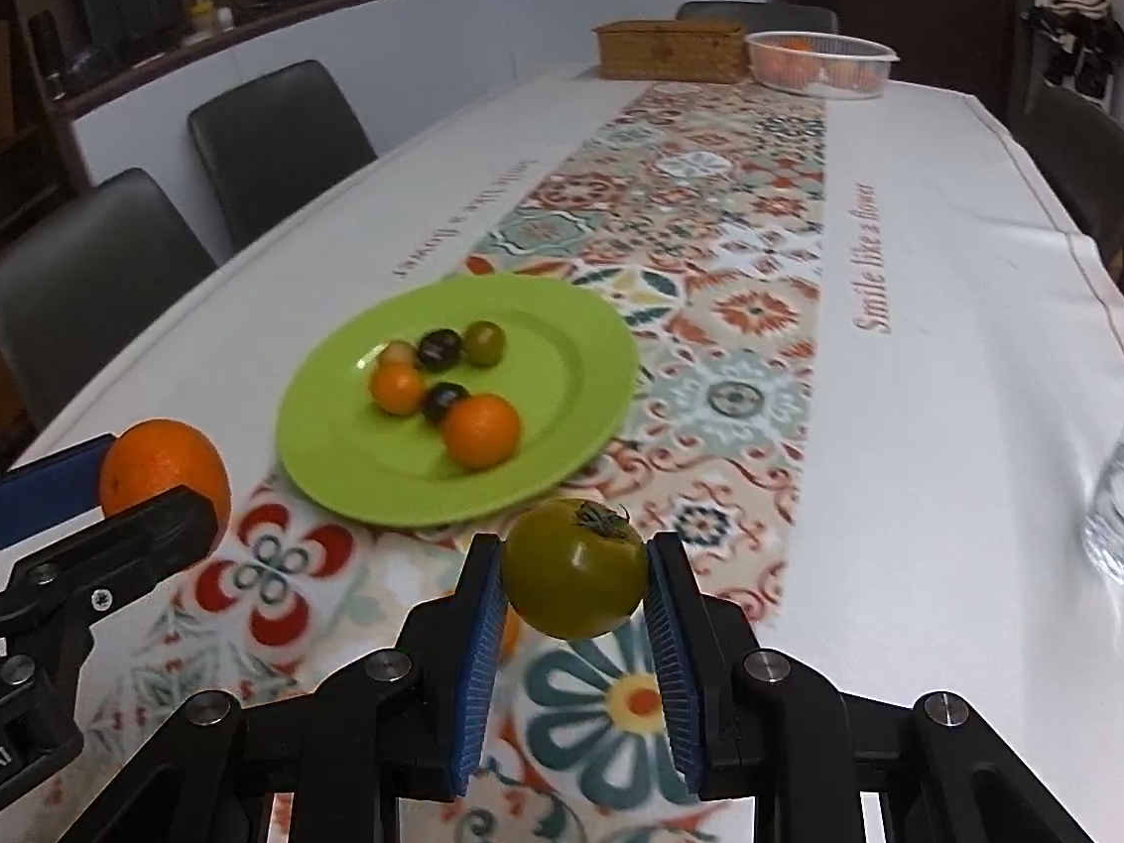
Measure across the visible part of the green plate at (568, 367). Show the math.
True size: about 21.5 cm
Edges: (285, 470), (627, 328)
Size in pixels = sqrt((627 - 285)^2 + (470 - 328)^2) = 370 px
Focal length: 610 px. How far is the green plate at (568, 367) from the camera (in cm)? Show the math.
Distance from the camera = focal length * true size / size in pixels = 610 * 21.5 / 370 = 35.4 cm
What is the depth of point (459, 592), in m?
0.098
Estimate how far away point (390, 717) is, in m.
0.070
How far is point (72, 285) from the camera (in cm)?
67.9
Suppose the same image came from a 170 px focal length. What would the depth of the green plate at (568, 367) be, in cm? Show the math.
Distance from the camera = focal length * true size / size in pixels = 170 * 21.5 / 370 = 9.9 cm
